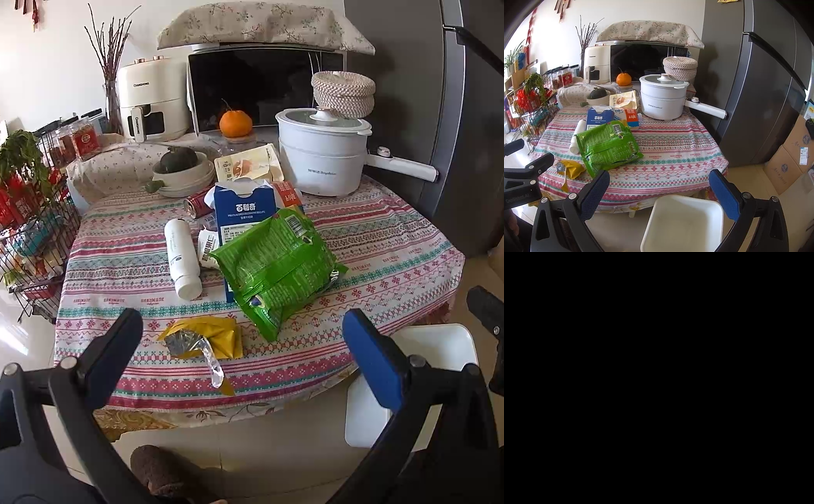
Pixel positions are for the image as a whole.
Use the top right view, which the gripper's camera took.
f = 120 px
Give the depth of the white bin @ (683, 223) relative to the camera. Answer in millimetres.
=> Maybe 362 mm.
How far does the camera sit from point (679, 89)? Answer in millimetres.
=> It's about 438 mm away.
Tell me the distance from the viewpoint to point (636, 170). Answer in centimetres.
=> Roughly 34.1 cm from the viewpoint.
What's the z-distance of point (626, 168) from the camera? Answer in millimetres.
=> I'd estimate 339 mm.
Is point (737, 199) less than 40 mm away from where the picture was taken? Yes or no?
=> No
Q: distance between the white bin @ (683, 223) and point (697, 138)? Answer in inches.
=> The distance is about 13.6 in.
